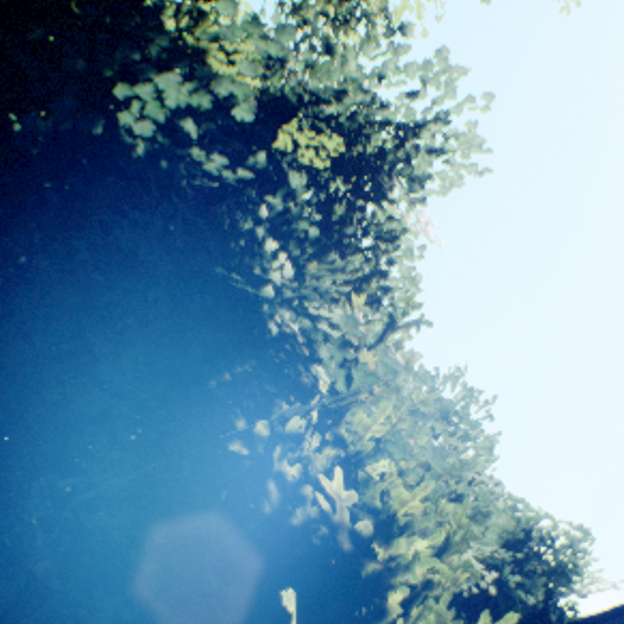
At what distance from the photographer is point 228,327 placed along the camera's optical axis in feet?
31.9

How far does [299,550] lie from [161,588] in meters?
2.15

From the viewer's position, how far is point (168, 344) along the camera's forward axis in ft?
30.6

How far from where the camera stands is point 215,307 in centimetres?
963

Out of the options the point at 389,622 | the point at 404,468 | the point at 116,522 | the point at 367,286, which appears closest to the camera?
the point at 389,622

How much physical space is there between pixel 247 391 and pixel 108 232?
3.08m

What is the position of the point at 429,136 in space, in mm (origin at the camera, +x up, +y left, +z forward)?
(3168, -2231, 13444)

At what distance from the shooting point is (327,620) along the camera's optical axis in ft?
29.3

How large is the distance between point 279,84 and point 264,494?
705cm

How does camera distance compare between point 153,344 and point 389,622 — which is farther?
point 153,344

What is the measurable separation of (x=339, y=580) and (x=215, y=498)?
1962 mm

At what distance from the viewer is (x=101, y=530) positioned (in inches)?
364

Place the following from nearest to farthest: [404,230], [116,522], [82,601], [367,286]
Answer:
[116,522], [82,601], [367,286], [404,230]

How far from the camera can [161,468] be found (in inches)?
340

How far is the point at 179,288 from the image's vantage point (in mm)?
9312

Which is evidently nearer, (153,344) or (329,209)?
(153,344)

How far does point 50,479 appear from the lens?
1211 centimetres

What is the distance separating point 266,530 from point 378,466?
1.78 meters

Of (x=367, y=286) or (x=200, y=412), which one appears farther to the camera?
(x=367, y=286)

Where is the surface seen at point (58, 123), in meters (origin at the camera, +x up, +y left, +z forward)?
(1.83, 2.54, 7.64)

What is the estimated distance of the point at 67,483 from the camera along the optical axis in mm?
9191

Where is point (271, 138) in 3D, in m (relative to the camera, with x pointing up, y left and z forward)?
(2.46, 0.57, 10.80)

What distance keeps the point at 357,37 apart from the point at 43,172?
561 centimetres
